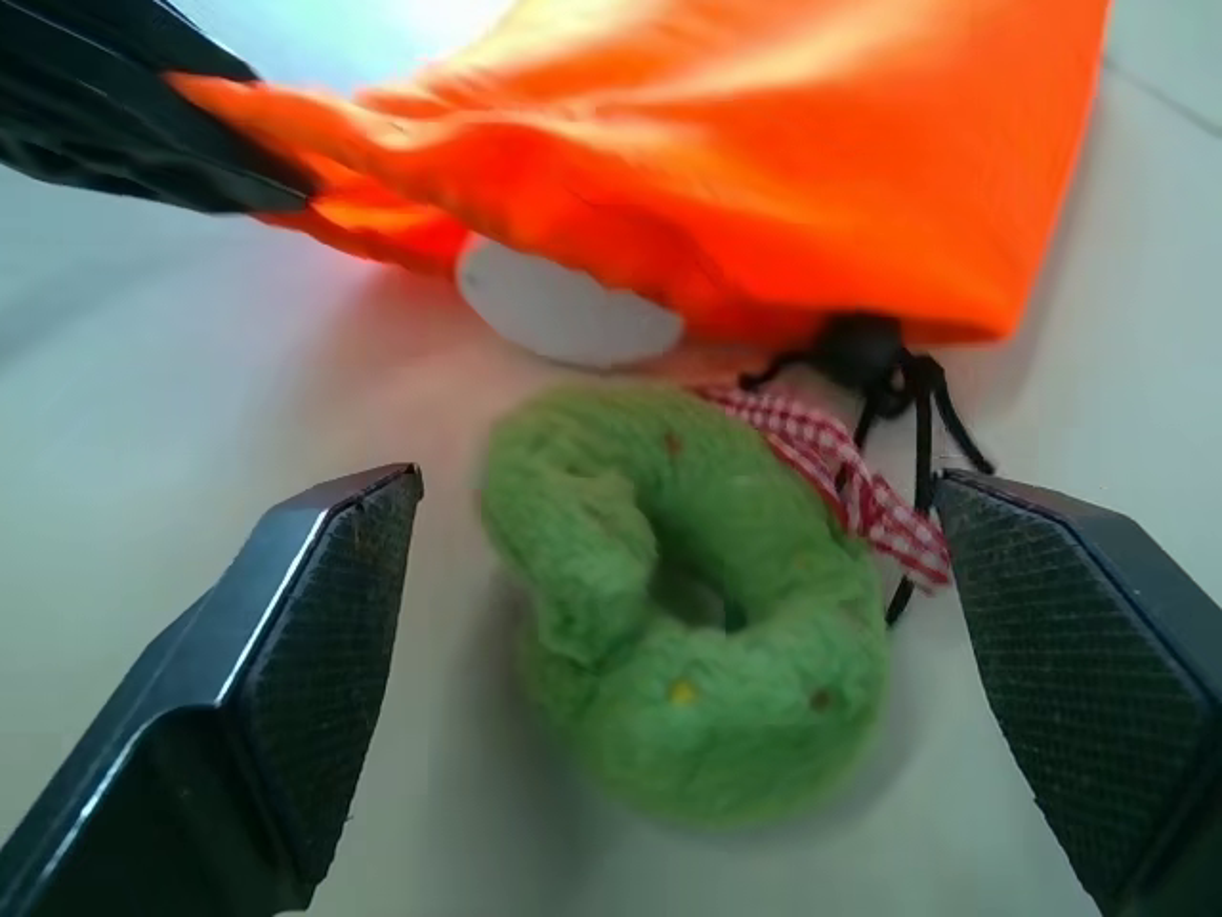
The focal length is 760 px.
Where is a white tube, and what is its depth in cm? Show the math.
Position in the image: (568, 310)
Edge pixels: (457, 275), (664, 353)
Size in pixels = √((664 - 457)² + (353 - 275)²) = 221 px
Actual size ≈ 4.0 cm
Distance from the camera = focal length · actual size / size in pixels = 760 · 4.0 / 221 = 13.8 cm
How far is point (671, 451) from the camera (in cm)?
11.4
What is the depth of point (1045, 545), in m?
0.075
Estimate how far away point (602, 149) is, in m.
0.105
